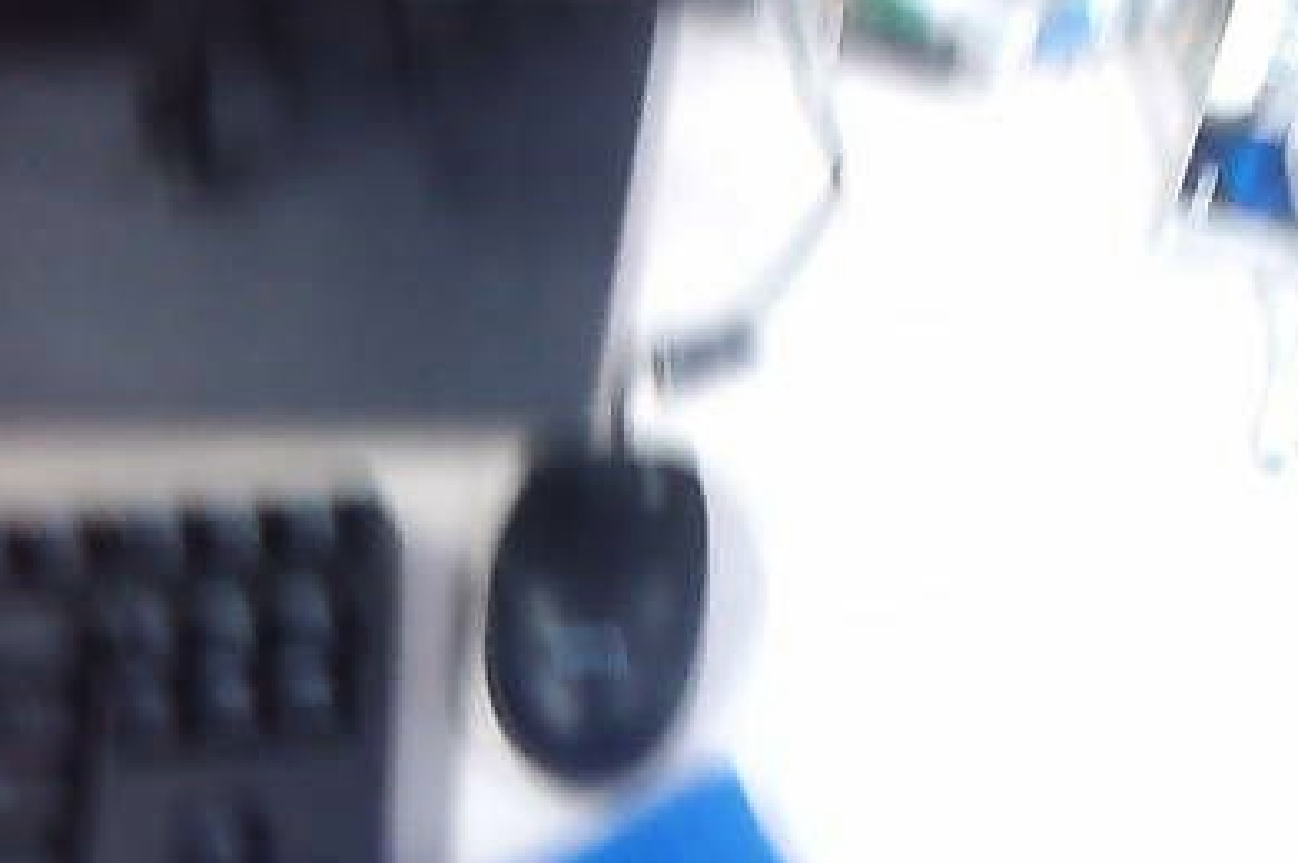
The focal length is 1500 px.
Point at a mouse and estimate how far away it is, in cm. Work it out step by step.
Position in the image: (599, 605)
Endpoints: (582, 786), (610, 448)
Apparent span = √((610 - 582)² + (786 - 448)²) = 339 px
True span ≈ 9.8 cm
Depth = focal length × true span / apparent span = 1500 × 9.8 / 339 = 43.4 cm
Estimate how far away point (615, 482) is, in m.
0.433
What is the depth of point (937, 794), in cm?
41.9
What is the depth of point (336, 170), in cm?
51.2
